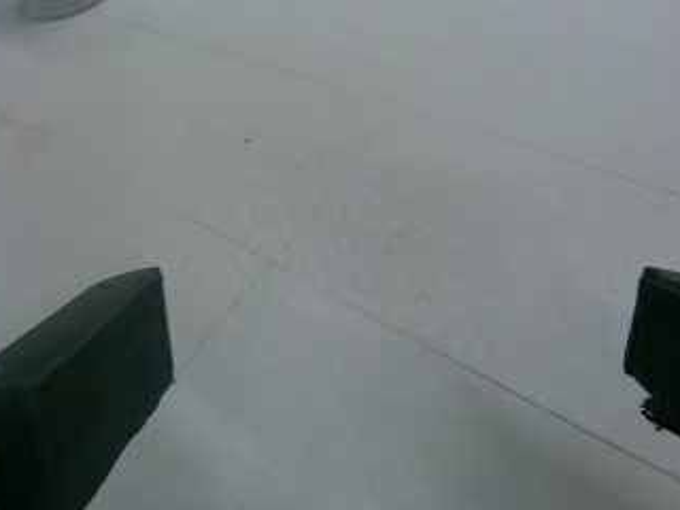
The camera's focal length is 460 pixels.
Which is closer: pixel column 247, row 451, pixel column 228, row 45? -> Pixel column 247, row 451.
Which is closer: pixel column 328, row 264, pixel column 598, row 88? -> Pixel column 328, row 264.
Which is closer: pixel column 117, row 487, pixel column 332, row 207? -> Pixel column 117, row 487.
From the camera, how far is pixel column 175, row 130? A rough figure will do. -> 9 inches.
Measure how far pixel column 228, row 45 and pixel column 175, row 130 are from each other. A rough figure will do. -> 3 inches.
